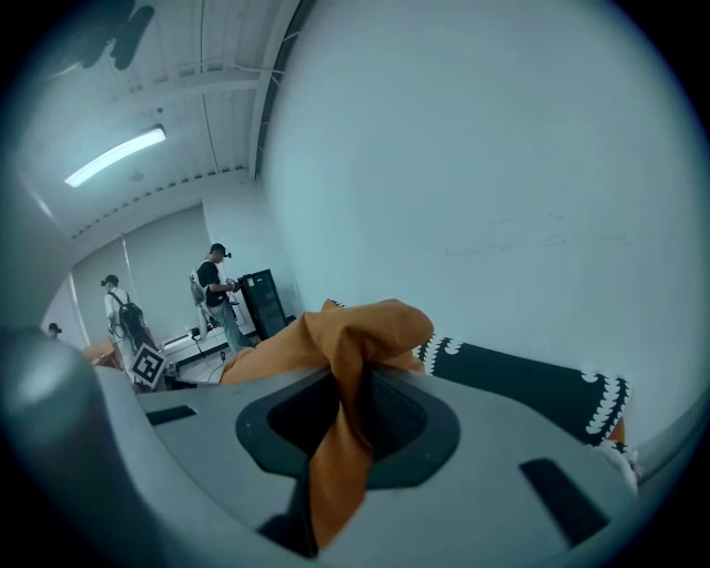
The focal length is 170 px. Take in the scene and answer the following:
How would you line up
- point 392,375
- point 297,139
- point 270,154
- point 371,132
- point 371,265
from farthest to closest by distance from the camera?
point 270,154 > point 297,139 > point 371,265 > point 371,132 > point 392,375

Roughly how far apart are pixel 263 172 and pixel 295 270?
1.668 meters

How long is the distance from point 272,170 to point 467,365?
252.8cm

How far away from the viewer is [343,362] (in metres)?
0.091

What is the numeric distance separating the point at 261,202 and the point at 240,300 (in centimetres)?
174.9

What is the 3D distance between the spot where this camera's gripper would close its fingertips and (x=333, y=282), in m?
1.133

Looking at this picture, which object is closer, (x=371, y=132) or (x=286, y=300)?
(x=371, y=132)

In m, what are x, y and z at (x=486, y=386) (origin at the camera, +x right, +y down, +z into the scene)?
(0.366, 0.291, 0.354)

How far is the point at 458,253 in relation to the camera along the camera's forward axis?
0.419 meters

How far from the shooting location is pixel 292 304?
2.980m

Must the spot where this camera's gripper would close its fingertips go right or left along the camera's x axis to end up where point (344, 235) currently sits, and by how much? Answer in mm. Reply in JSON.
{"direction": "left", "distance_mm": 52}

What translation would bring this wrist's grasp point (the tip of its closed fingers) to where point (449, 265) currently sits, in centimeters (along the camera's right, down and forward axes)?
(28.4, -10.3, 34.8)

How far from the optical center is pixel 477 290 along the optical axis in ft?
1.319

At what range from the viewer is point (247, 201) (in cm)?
245.9

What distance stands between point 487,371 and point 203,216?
3.813 meters

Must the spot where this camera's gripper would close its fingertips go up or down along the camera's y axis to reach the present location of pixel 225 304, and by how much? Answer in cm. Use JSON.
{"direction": "down", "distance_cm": 22.6}

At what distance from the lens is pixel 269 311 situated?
2155 millimetres

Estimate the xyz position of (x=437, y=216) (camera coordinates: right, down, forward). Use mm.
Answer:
(235, -188, 435)

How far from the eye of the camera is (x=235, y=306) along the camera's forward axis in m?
2.563

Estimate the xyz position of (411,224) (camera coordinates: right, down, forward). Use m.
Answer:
(0.183, -0.191, 0.522)

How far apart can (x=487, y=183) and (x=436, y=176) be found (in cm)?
14.1

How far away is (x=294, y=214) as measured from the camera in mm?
1504

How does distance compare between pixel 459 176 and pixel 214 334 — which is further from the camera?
pixel 214 334

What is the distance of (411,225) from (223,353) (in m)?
3.328

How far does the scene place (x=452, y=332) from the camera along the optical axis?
512mm

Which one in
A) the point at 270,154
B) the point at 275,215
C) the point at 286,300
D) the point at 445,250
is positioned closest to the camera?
the point at 445,250
